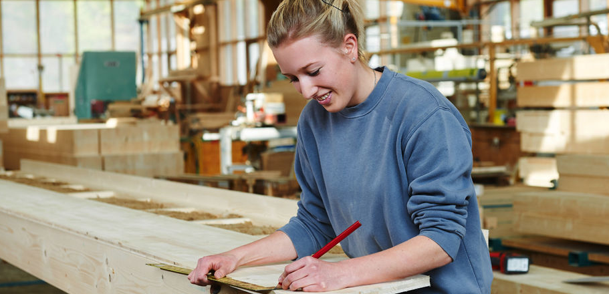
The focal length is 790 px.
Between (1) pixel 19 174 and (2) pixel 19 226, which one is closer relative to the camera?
(2) pixel 19 226

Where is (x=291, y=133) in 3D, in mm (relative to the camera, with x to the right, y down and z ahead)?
(-171, -168, 10114)

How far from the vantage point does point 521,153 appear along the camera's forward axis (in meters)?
10.7

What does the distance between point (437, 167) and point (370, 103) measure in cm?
24

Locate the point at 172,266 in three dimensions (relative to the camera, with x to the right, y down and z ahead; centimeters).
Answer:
(-34, 30, 202)

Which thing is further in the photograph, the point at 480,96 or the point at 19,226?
the point at 480,96

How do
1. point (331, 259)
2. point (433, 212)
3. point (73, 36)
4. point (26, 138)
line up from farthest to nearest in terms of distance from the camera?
1. point (73, 36)
2. point (26, 138)
3. point (331, 259)
4. point (433, 212)

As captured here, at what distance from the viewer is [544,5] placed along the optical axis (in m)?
12.7

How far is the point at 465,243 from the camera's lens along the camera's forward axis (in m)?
1.74

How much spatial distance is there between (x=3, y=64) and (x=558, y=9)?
2115 centimetres

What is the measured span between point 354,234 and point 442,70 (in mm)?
10083

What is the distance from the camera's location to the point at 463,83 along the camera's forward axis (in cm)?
1287

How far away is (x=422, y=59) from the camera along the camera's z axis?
13.2 metres

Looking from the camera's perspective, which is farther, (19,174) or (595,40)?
(595,40)

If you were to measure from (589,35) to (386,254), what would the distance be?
828cm

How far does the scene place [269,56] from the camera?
18.1 metres

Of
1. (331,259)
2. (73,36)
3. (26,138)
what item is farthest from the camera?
(73,36)

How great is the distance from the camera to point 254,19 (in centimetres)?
2256

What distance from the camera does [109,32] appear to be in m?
28.9

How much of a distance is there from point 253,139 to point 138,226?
7083 millimetres

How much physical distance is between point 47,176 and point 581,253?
3.47m

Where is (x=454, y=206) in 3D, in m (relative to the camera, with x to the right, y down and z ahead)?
(0.31, 0.12, 1.62)

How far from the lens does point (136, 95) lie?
14608mm
